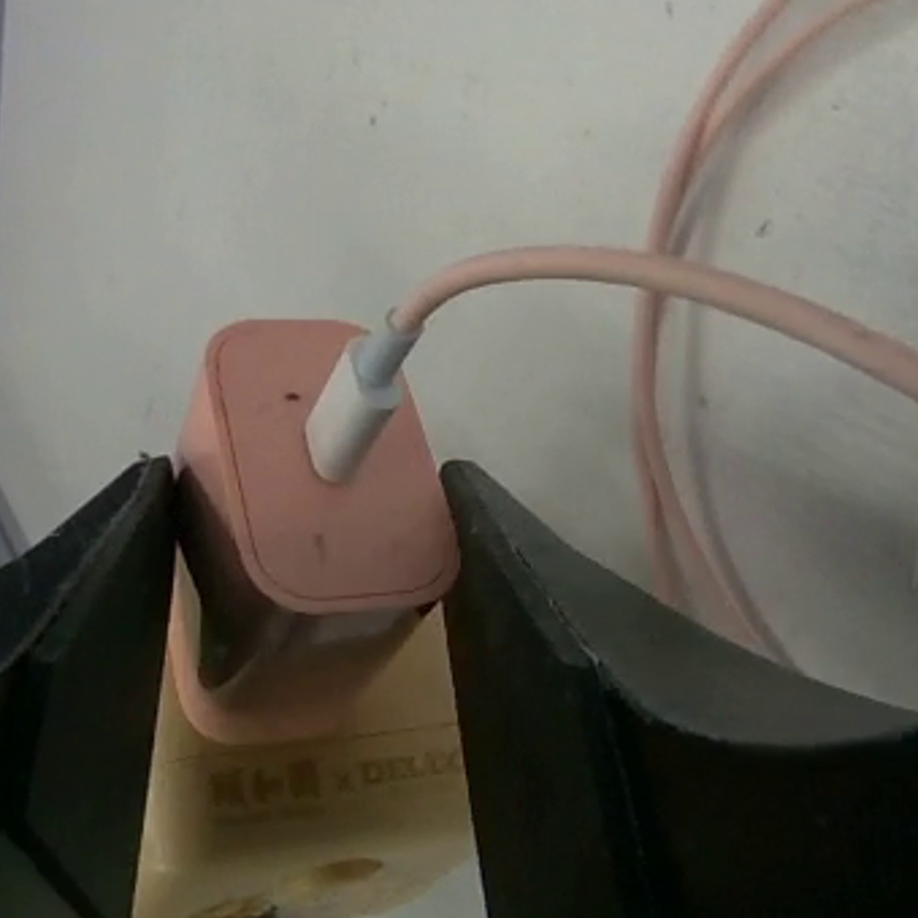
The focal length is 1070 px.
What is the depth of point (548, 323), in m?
0.215
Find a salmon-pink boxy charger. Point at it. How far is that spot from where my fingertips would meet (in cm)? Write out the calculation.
Where the fingertips would meet: at (306, 486), depth ≈ 14.9 cm
Salmon-pink boxy charger: at (315, 532), depth ≈ 12.4 cm
Forward = object depth - fingertip depth = 12.4 - 14.9 = -2.5 cm
Right of the fingertips ≈ 0.1 cm
Down from the fingertips ≈ 0.2 cm
Distance = √(forward² + right² + down²) = √((-2.5)² + 0.1² + 0.2²) = 2.5 cm
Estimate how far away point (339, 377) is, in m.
0.124
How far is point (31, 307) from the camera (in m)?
0.555
